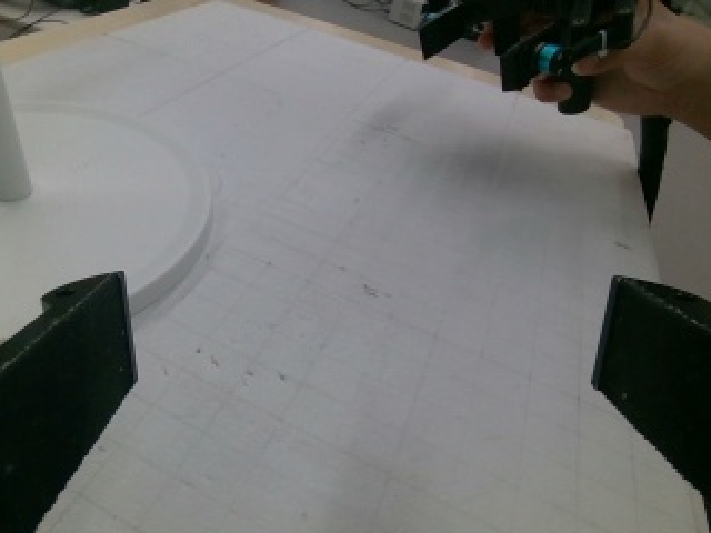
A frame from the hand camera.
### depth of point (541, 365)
25.0cm

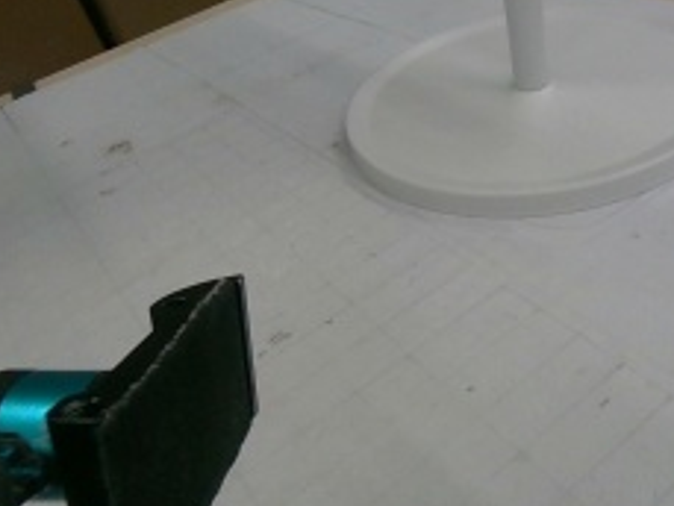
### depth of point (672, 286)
21.9cm

